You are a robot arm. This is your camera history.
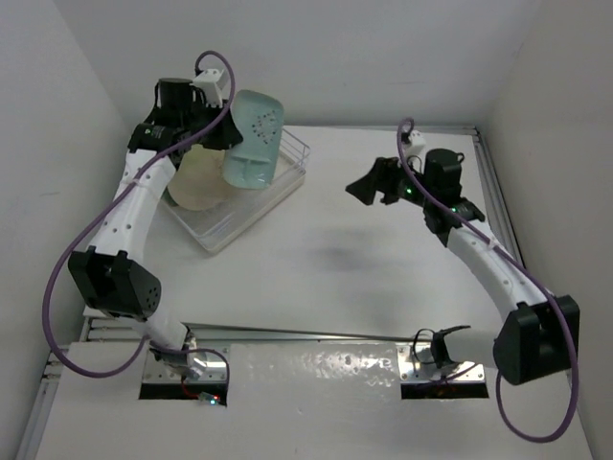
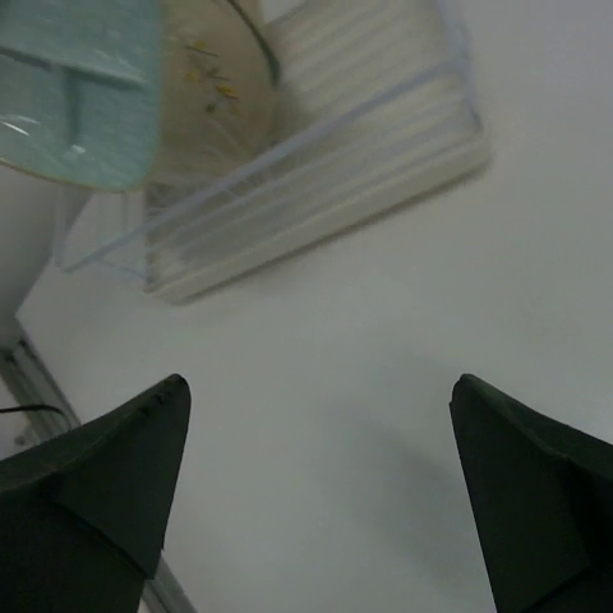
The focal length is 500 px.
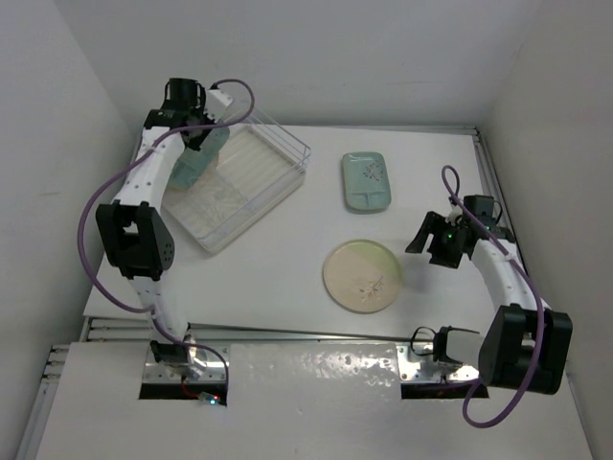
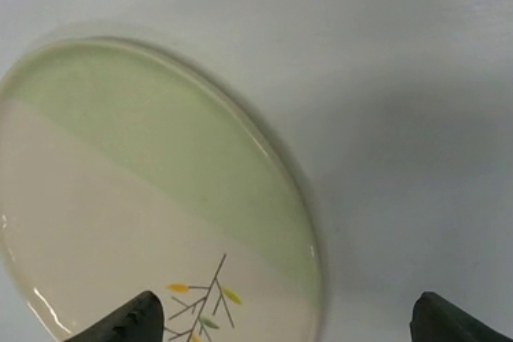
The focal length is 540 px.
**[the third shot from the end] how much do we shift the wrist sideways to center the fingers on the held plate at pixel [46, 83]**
left by 16.2 cm

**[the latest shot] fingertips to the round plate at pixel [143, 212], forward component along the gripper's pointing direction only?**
about 10.3 cm

